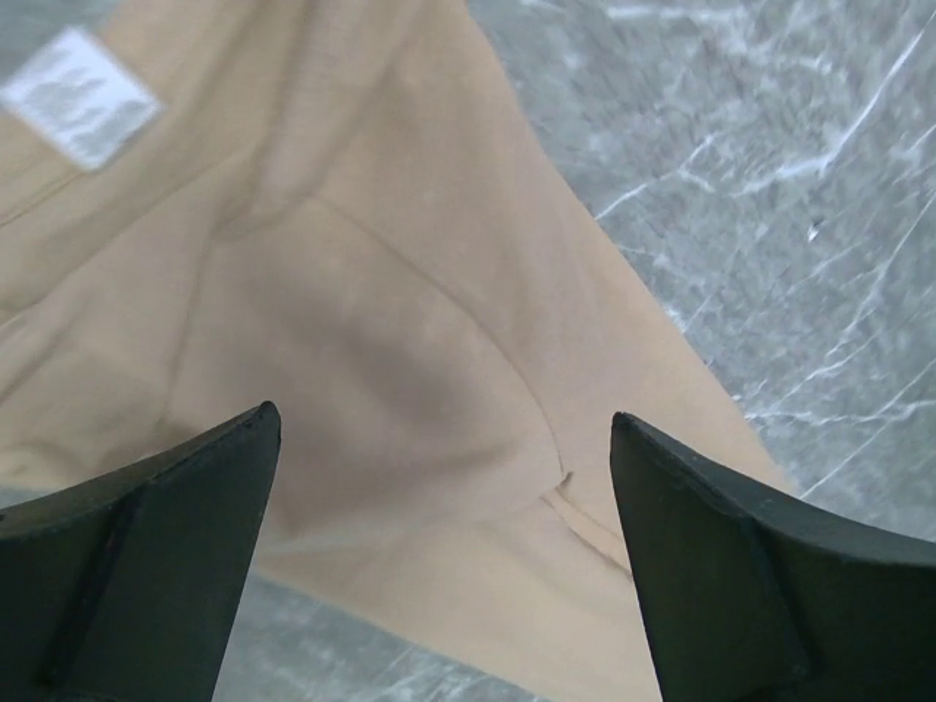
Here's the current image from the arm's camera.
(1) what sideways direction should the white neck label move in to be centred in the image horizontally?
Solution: right
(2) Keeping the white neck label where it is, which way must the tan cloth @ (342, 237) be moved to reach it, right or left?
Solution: left
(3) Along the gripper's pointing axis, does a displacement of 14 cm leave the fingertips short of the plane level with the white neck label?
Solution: no
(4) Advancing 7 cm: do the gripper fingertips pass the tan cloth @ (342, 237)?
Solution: no
